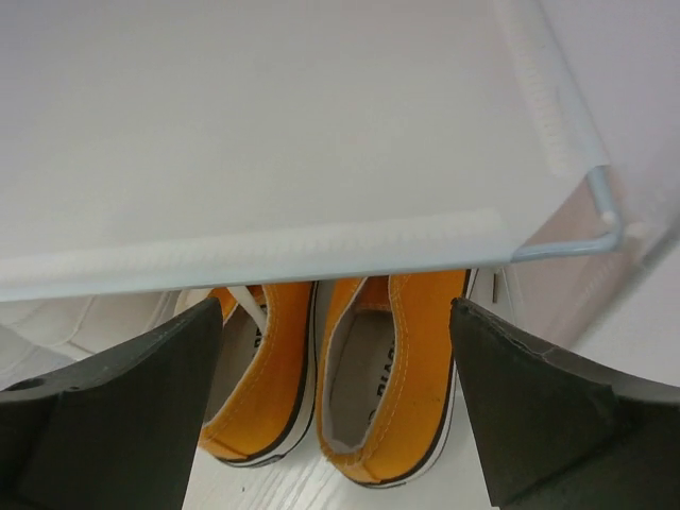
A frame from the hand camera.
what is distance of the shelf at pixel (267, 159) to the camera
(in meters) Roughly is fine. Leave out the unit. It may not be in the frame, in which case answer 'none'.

0.14

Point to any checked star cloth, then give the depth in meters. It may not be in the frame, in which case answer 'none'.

none

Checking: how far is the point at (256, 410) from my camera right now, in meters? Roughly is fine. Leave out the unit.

0.19

